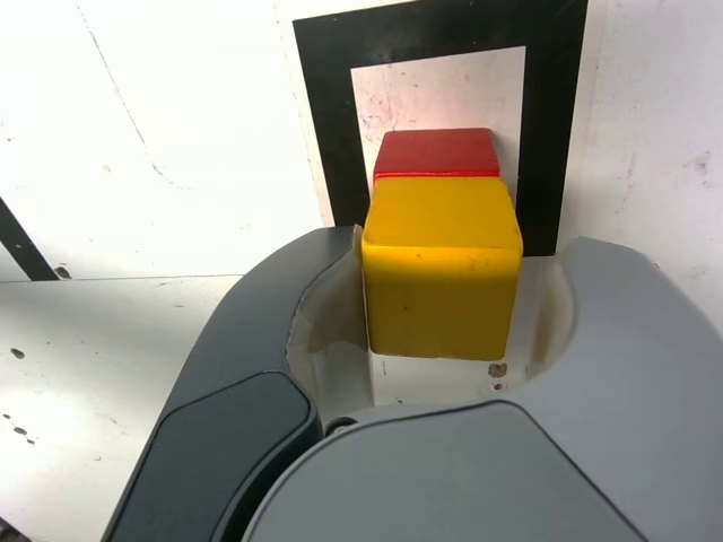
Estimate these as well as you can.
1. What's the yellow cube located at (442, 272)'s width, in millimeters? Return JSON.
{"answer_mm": 37}
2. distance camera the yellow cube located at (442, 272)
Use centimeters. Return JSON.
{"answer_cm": 10.8}
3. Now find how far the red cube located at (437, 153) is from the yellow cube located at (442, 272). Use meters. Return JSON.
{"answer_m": 0.059}
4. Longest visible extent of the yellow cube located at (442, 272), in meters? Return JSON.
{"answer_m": 0.053}
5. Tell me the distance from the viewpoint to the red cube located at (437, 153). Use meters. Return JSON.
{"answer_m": 0.150}
